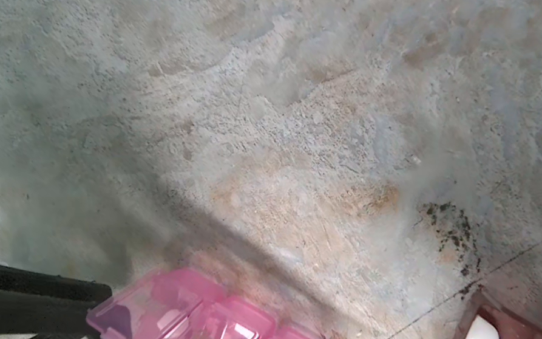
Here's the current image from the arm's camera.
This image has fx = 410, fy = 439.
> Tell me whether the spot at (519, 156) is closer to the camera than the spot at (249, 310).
yes
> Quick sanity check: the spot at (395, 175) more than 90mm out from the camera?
yes
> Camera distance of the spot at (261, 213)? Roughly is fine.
Approximately 195mm.
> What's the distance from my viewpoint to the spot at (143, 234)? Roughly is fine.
I'd estimate 217mm.
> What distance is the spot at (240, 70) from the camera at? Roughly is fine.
I'd say 203mm.
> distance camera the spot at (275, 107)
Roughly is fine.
Maybe 195mm.
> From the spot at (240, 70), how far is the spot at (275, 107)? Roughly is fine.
Just about 26mm.
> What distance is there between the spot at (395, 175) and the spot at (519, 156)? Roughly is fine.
roughly 49mm
